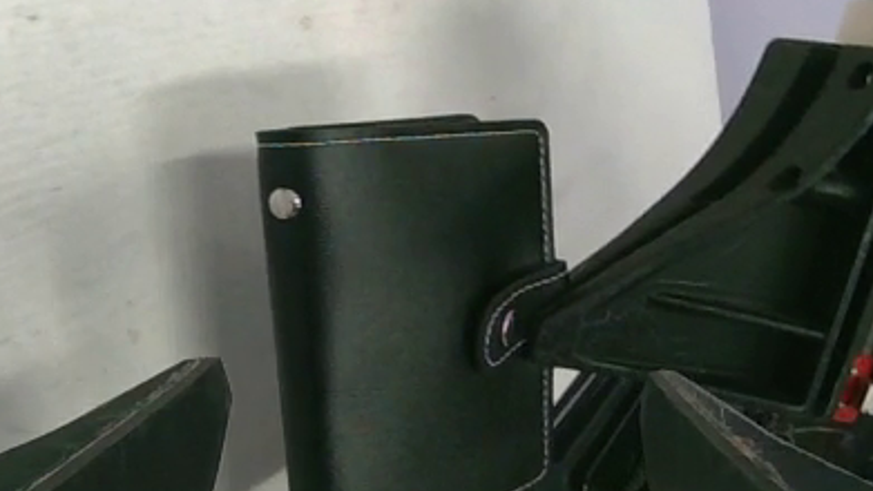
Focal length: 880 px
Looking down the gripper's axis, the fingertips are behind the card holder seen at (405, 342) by 39 mm.
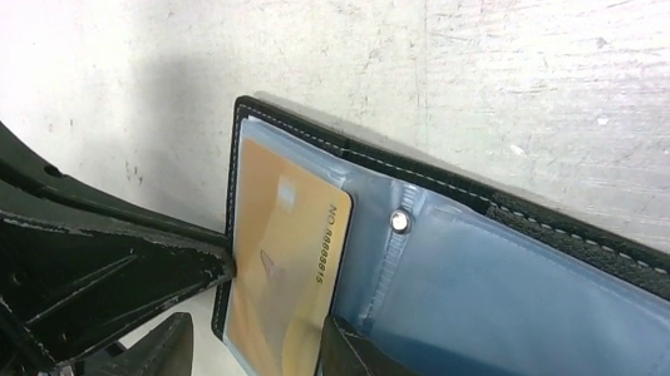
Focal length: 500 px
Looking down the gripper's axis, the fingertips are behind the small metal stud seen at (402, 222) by 6 mm.
